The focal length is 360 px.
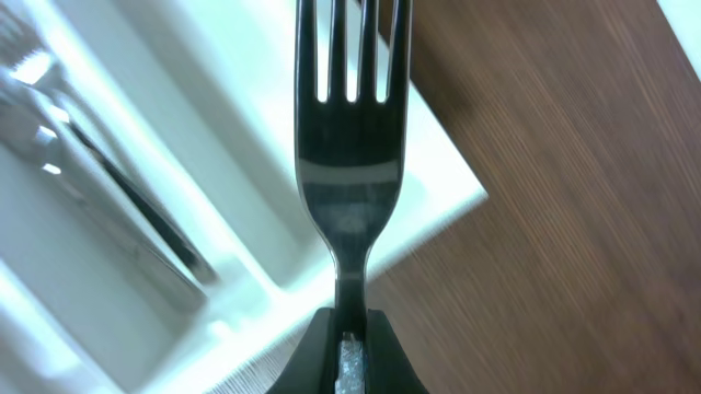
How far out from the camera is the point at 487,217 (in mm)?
232

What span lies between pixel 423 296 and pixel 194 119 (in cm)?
18.5

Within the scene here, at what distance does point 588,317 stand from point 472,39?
20.3cm

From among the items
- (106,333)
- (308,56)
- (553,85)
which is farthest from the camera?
(553,85)

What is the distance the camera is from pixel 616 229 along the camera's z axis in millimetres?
236

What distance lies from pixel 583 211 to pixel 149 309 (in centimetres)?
29.1

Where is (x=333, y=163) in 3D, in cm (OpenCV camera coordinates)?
(-0.3, -0.8, 8.6)

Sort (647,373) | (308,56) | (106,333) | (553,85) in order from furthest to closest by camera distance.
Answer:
1. (647,373)
2. (553,85)
3. (106,333)
4. (308,56)

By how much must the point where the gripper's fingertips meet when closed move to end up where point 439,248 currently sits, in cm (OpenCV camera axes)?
(6.1, 0.0, 13.8)

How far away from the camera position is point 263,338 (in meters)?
0.183

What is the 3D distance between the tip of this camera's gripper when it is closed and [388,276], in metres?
0.143

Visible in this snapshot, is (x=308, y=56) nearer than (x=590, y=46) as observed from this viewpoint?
Yes

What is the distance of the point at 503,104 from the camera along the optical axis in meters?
0.224

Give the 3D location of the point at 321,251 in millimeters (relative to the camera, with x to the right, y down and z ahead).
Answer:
(-15, 32, 203)

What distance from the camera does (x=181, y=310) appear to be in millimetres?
230

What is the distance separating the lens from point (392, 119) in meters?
0.087

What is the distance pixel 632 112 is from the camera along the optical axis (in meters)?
0.230

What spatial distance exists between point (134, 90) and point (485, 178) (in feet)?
0.742

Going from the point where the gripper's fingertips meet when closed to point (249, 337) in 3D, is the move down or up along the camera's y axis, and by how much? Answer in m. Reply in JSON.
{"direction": "down", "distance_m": 0.038}

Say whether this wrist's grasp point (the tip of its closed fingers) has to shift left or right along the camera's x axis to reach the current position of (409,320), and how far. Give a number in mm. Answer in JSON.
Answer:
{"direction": "right", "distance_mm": 42}

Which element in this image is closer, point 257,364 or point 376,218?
point 376,218

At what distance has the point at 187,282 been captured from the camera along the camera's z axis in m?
0.228

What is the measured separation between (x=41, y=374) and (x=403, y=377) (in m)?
0.286

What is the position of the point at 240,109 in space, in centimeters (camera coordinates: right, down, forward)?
(-6.6, -5.3, 21.8)

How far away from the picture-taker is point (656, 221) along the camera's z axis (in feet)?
0.777

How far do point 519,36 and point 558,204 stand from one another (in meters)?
0.110
